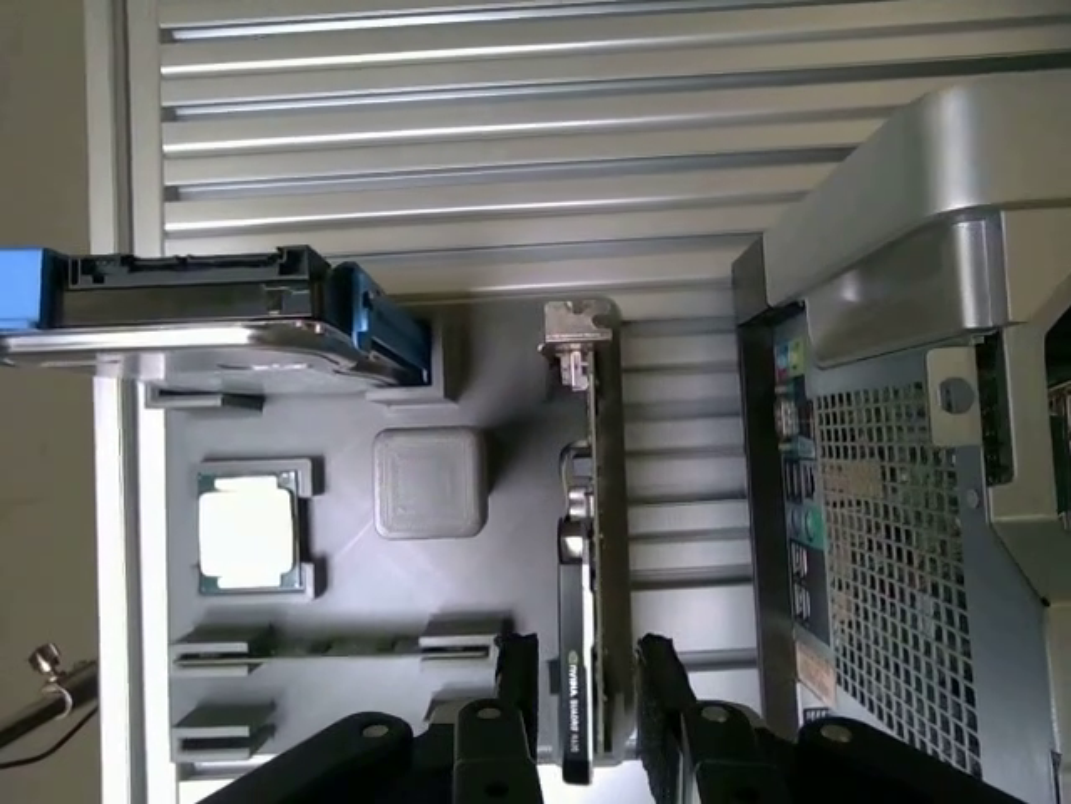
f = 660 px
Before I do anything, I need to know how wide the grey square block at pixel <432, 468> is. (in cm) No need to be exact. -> The grey square block at pixel <432, 468>: about 3 centimeters.
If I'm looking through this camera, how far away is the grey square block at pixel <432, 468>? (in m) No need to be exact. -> I'd say 0.17 meters.
